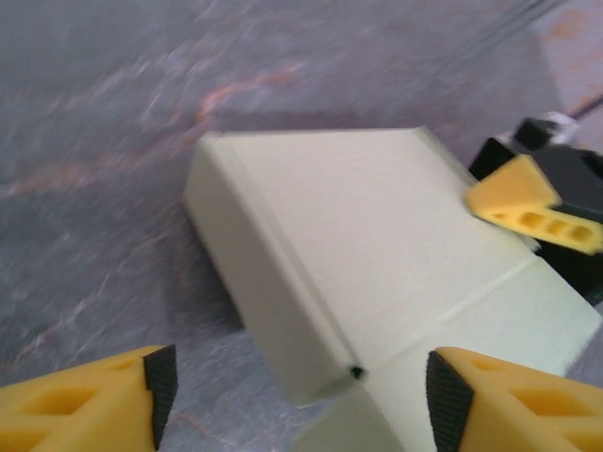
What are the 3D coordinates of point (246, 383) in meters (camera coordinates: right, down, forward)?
(-0.023, 0.071, 0.166)

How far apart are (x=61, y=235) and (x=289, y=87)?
0.156 metres

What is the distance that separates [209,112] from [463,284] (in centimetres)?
14.7

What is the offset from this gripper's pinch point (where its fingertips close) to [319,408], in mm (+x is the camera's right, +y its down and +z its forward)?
(10, 56, 91)

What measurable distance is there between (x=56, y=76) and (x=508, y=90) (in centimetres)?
49.6

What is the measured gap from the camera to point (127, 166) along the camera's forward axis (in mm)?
160

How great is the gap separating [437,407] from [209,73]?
0.611 ft

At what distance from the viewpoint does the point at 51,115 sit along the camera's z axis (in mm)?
147

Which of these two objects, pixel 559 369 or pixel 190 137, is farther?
pixel 190 137

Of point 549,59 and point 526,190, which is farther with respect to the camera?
point 549,59

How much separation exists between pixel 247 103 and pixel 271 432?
169 mm

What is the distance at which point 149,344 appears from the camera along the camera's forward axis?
0.481 ft

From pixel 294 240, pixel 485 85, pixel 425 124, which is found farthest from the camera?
pixel 485 85

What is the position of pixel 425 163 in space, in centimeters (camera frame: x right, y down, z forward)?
(7.0, -3.5, 20.3)

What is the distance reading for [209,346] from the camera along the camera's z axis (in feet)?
0.527

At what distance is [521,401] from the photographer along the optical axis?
0.069m

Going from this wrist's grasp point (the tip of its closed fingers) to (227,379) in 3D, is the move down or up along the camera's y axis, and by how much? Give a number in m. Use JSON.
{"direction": "down", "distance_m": 0.032}

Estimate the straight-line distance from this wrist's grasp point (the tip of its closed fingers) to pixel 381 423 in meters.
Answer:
0.032

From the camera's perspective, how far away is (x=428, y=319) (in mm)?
132

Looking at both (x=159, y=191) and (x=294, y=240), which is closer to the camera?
(x=294, y=240)

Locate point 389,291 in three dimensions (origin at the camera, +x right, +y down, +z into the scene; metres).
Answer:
(0.033, 0.023, 0.133)

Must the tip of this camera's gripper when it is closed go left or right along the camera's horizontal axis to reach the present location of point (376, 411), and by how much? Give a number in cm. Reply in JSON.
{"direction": "right", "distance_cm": 2.1}

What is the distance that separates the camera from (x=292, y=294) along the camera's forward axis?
0.119 m

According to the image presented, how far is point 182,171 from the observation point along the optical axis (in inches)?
6.86

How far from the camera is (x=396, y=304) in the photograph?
0.130 m

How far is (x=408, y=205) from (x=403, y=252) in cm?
3.1

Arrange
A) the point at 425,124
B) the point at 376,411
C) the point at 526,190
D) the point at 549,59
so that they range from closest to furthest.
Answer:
the point at 376,411 < the point at 526,190 < the point at 425,124 < the point at 549,59
